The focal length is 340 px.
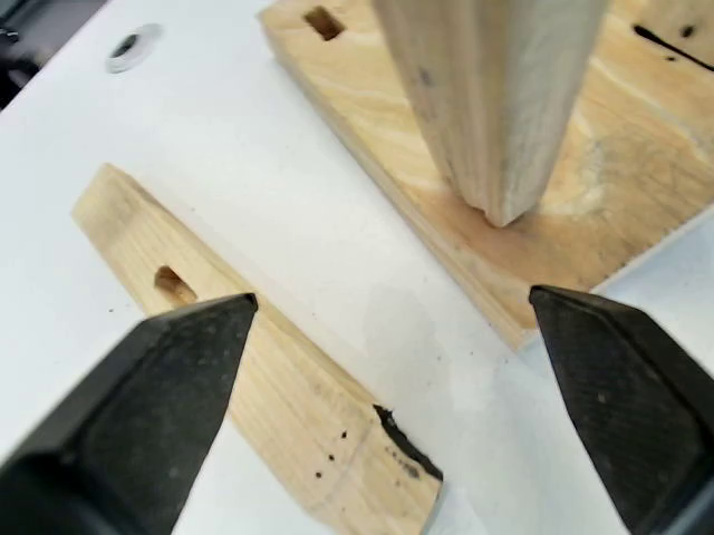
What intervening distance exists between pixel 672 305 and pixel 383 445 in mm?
110

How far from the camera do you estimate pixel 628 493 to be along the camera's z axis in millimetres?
62

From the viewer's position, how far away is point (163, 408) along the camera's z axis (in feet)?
0.202

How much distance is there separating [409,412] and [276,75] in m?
0.221

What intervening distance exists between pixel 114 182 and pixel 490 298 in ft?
0.714

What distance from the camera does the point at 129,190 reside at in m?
0.191

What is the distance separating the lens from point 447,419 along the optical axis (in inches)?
4.99

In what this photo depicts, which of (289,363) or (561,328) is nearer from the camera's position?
(561,328)

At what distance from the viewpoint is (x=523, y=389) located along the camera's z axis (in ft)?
0.407

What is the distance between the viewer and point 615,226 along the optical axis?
11.4 centimetres

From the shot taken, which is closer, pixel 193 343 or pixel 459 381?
pixel 193 343

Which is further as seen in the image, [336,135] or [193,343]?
[336,135]

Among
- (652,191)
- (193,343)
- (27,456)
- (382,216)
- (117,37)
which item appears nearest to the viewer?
(27,456)

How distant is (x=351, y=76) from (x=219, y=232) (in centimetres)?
10.9

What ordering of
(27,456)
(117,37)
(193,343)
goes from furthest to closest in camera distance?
(117,37) > (193,343) > (27,456)

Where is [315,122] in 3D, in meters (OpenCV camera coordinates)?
(-0.033, -0.096, 0.197)

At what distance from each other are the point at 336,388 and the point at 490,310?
0.065 metres

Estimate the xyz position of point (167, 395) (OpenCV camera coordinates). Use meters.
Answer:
(-0.038, 0.020, 0.062)

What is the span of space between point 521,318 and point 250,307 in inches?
3.50

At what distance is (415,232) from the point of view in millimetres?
155

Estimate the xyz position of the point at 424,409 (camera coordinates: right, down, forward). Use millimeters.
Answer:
(20, 48, 130)

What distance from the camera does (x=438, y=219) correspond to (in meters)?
0.137

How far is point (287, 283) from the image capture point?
0.544 ft
